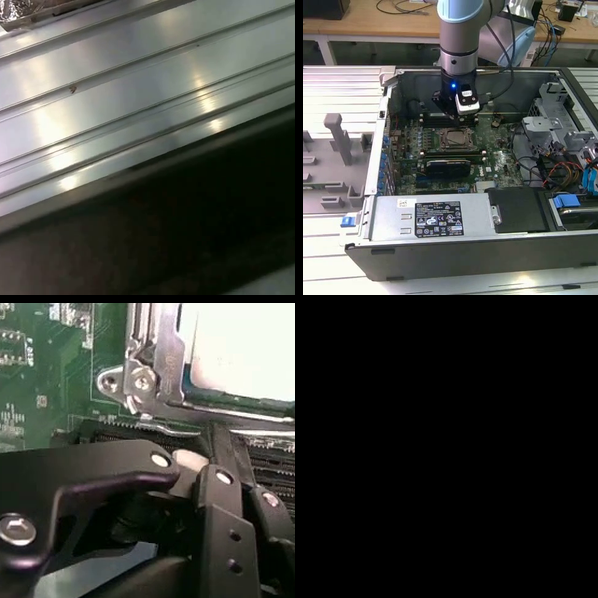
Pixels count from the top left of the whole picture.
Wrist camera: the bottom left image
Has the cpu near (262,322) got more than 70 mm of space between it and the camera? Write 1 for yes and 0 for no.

1

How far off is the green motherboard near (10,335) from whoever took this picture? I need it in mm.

approx. 156 mm

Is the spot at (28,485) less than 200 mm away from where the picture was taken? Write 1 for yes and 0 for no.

1

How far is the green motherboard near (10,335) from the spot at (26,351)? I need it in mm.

approx. 7 mm

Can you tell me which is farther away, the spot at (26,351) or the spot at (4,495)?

the spot at (26,351)

